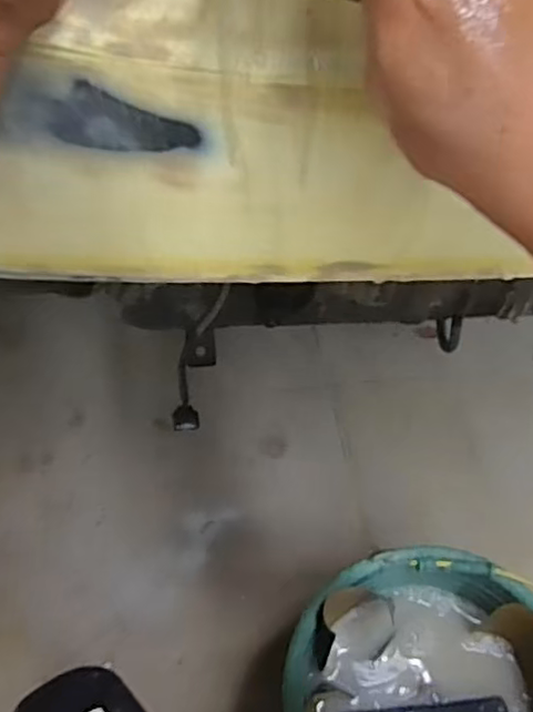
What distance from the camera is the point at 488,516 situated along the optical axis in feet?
3.401

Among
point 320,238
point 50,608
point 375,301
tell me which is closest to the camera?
point 320,238

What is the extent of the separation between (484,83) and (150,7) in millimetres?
145

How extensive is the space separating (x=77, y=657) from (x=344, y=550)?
39.1 centimetres

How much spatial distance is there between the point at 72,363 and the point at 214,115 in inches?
34.99

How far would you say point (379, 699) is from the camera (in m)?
0.738

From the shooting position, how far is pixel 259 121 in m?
0.328

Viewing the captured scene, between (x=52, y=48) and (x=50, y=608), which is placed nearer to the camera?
(x=52, y=48)

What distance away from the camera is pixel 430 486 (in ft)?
3.465

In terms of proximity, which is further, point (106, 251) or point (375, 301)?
point (375, 301)

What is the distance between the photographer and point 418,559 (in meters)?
0.764

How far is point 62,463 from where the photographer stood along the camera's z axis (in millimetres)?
1053

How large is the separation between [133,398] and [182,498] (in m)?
0.188

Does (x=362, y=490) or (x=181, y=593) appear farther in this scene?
(x=362, y=490)

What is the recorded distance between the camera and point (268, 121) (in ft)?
1.079

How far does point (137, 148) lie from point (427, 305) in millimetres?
449

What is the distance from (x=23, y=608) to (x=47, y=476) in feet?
0.638

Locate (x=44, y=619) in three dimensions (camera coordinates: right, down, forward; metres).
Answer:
(-0.296, 0.354, 0.920)

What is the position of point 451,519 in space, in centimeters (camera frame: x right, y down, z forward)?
(28.3, 25.1, 104.6)

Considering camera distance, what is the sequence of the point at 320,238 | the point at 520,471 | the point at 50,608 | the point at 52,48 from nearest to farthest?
the point at 52,48 < the point at 320,238 < the point at 50,608 < the point at 520,471

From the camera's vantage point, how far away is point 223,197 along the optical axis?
36.6cm

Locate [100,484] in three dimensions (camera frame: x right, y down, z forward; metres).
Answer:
(-0.246, 0.192, 1.029)

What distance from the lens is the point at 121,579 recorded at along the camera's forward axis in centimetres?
94.9
